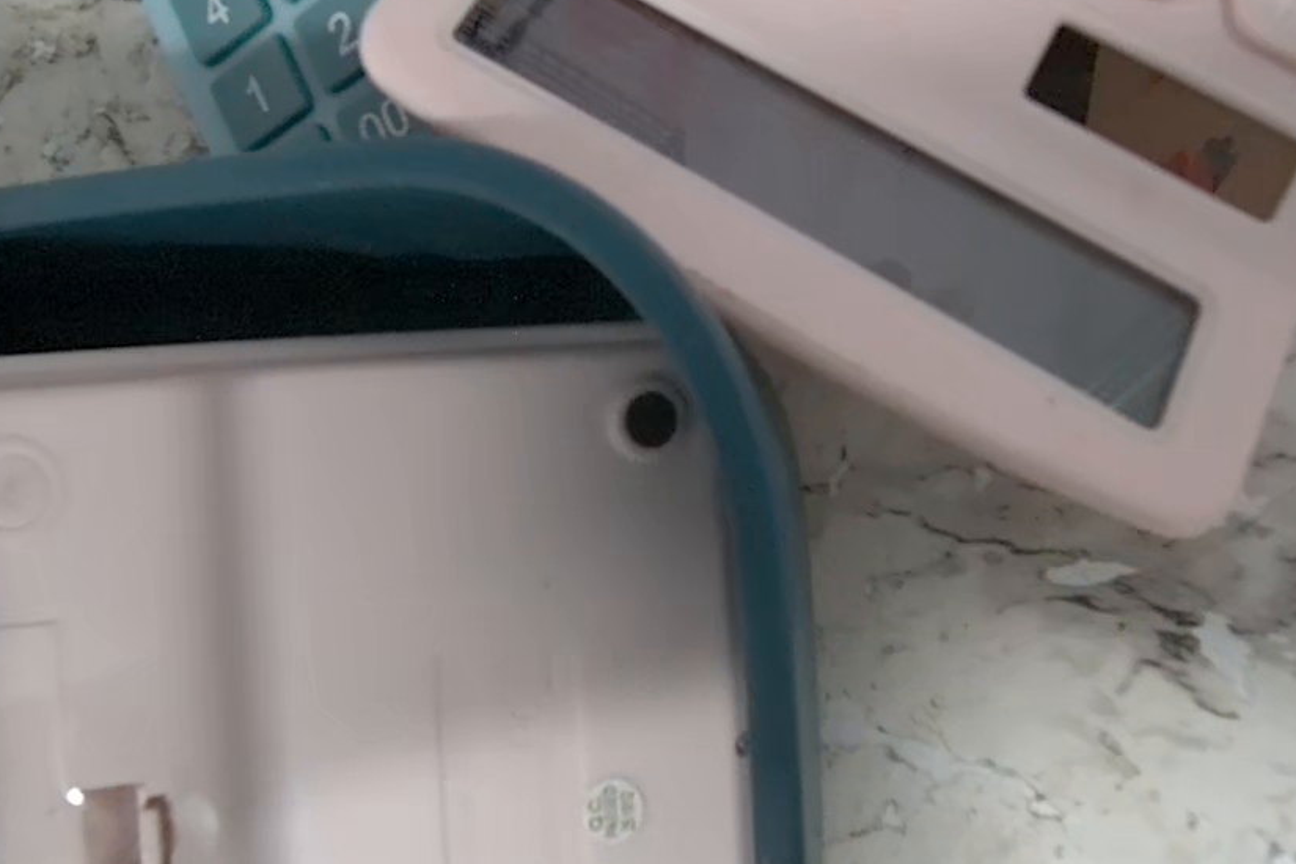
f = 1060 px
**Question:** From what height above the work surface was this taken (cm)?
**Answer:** 17.5

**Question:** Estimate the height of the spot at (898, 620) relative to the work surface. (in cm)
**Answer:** 0.0

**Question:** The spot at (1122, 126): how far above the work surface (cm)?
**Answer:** 2.9

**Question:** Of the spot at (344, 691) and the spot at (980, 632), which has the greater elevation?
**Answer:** spot at (344, 691)

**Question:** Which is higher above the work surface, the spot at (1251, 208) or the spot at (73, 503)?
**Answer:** spot at (73, 503)

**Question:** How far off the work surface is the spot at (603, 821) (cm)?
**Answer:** 3.6

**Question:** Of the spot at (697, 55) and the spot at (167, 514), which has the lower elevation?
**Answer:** spot at (697, 55)

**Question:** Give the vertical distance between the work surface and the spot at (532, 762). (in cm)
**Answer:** 4.2

